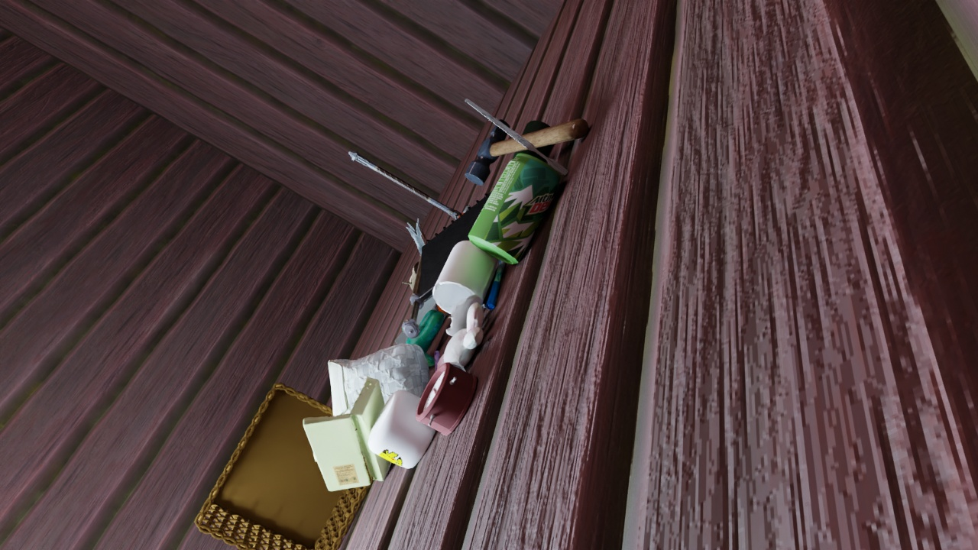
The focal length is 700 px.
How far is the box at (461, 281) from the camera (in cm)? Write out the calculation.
Opposite edges: (486, 251), (447, 333)
Physical size across the view ≈ 13.4 cm
Size in pixels = √((486 − 447)² + (333 − 251)²) = 91 px
Depth = focal length × physical size ÷ size in pixels = 700 × 13.4 ÷ 91 = 103.1 cm
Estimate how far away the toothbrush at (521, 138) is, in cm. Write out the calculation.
Opposite edges: (465, 99), (567, 175)
Physical size across the view ≈ 18.5 cm
Size in pixels = √((567 − 465)² + (175 − 99)²) = 127 px
Depth = focal length × physical size ÷ size in pixels = 700 × 18.5 ÷ 127 = 102.0 cm
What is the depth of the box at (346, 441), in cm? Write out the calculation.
Opposite edges: (376, 379), (329, 491)
Physical size across the view ≈ 17.7 cm
Size in pixels = √((376 − 329)² + (491 − 379)²) = 121 px
Depth = focal length × physical size ÷ size in pixels = 700 × 17.7 ÷ 121 = 102.4 cm
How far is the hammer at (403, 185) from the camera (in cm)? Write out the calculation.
Opposite edges: (348, 152), (458, 217)
Physical size across the view ≈ 26.7 cm
Size in pixels = √((458 − 348)² + (217 − 152)²) = 128 px
Depth = focal length × physical size ÷ size in pixels = 700 × 26.7 ÷ 128 = 146.0 cm
